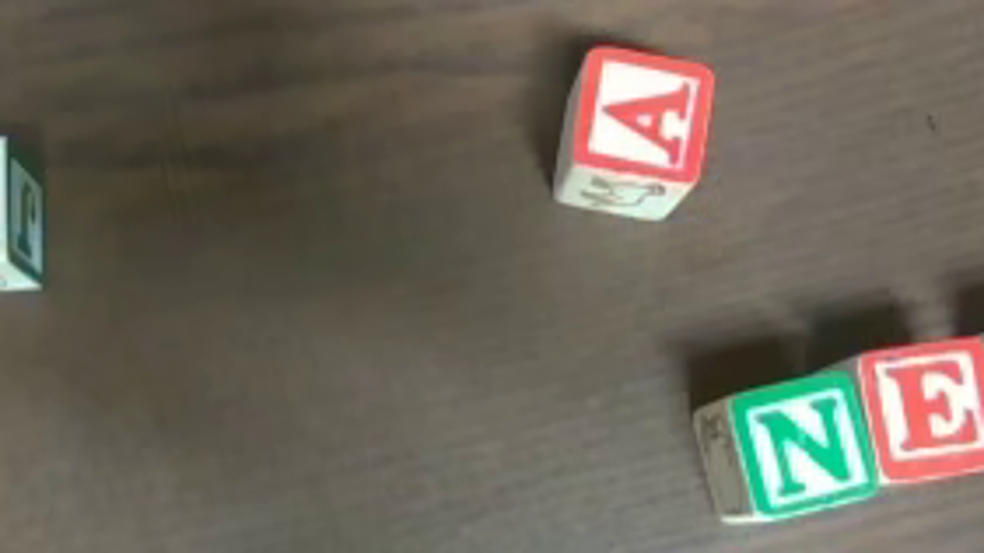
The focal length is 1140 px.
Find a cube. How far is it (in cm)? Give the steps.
Pixel: (639, 113)
Edge pixels: (568, 121), (702, 148)
Apparent size = sqrt((702 - 568)^2 + (148 - 121)^2) = 137 px
Physical size ≈ 3.1 cm
Depth = focal length * physical size / apparent size = 1140 * 3.1 / 137 = 25.8 cm
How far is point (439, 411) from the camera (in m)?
0.28
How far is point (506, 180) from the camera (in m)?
0.29
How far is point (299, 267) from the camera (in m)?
0.29
